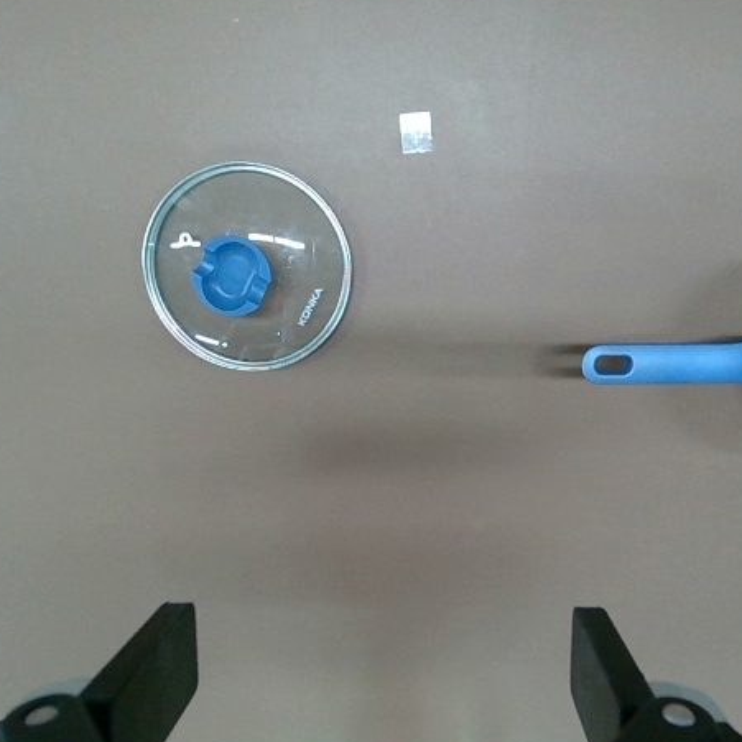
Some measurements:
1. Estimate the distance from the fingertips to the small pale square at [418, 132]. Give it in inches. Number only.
16.9
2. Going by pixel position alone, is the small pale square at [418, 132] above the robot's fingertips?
yes
